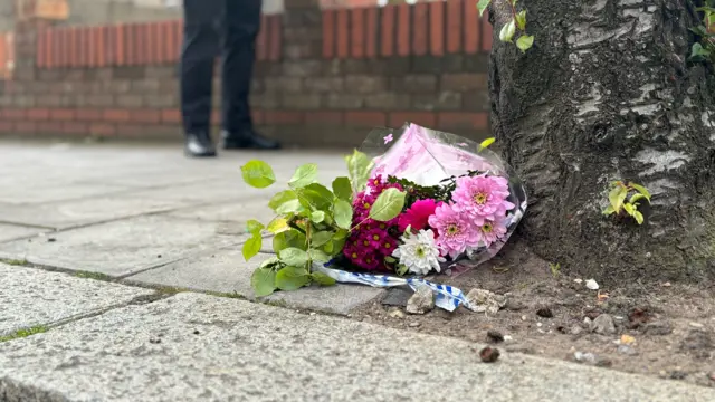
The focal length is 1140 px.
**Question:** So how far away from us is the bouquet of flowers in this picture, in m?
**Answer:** Approx. 1.65 m

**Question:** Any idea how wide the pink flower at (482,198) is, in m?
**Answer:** Approx. 0.09 m

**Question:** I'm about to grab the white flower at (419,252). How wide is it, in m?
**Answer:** Approx. 0.06 m

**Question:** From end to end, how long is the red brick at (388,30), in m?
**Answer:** Approx. 0.19 m

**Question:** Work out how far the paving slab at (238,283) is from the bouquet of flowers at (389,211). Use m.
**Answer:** Approx. 0.26 m

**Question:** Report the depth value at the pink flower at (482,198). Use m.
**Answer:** Approx. 1.69 m

